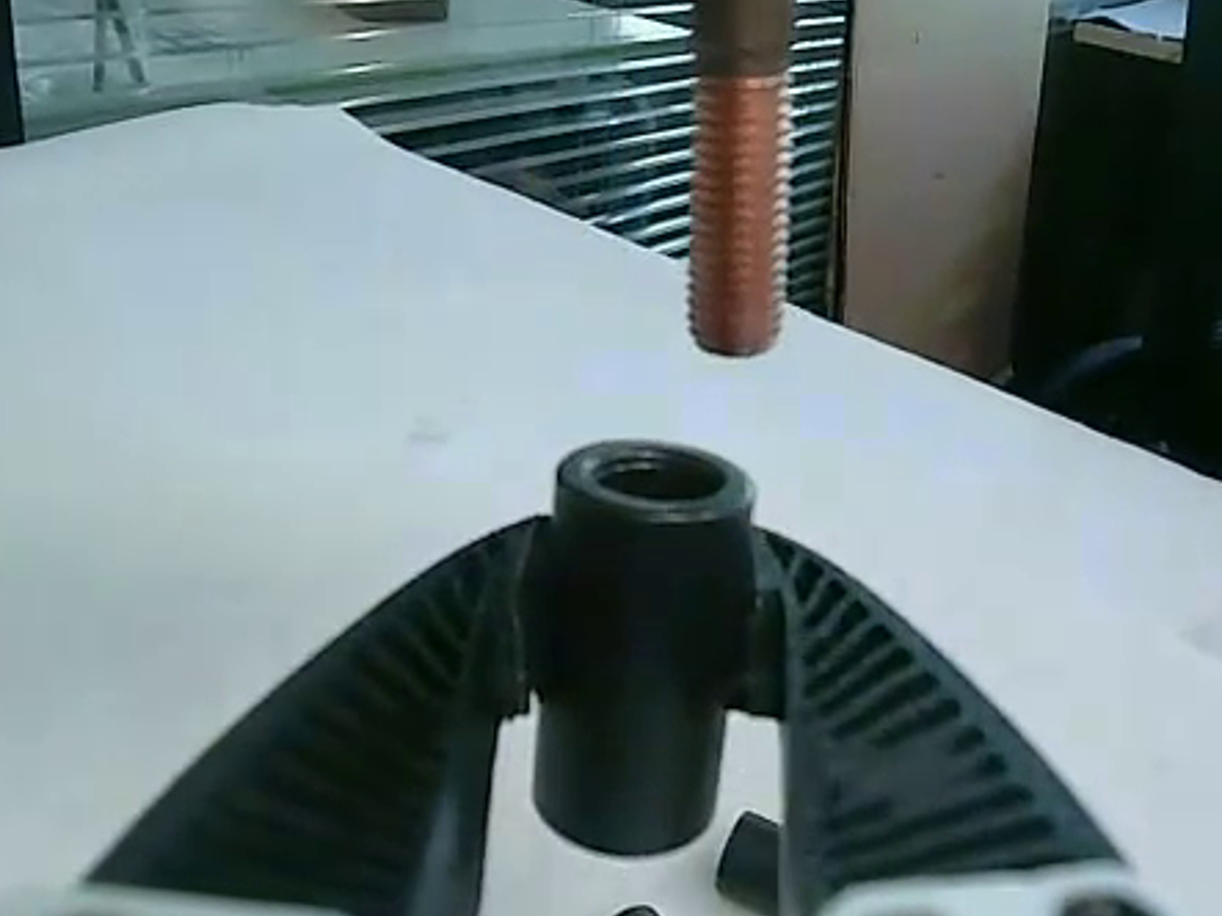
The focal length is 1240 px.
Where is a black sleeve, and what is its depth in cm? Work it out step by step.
Pixel: (644, 641)
Edges: (630, 856), (644, 443)
Size in the image = sqrt((644 - 630)**2 + (856 - 443)**2) = 413 px
Actual size ~ 4.2 cm
Distance = focal length * actual size / size in the image = 1240 * 4.2 / 413 = 12.6 cm
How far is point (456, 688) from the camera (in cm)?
10.1
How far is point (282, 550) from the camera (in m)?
0.386
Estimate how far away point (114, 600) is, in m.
0.355
